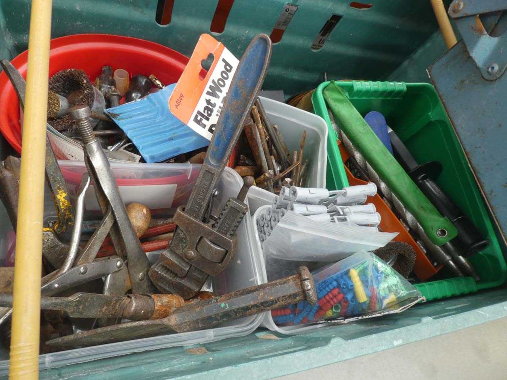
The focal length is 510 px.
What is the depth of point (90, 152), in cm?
51.2
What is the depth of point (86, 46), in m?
0.693
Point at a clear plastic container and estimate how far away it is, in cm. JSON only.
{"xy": [264, 279], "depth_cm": 55.4}
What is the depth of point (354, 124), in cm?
72.7
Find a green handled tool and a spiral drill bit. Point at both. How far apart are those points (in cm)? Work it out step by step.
Green handled tool: at (388, 166), depth ≈ 70.7 cm
Spiral drill bit: at (412, 220), depth ≈ 71.3 cm
Difference in the image plane ≈ 8.3 cm
Depth difference = 71.3 - 70.7 = 0.6 cm
Distance = sqrt(difference in the image plane^2 + depth difference^2) = sqrt(8.3^2 + 0.6^2) = 8.3 cm
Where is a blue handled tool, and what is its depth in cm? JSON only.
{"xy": [192, 230], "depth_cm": 55.1}
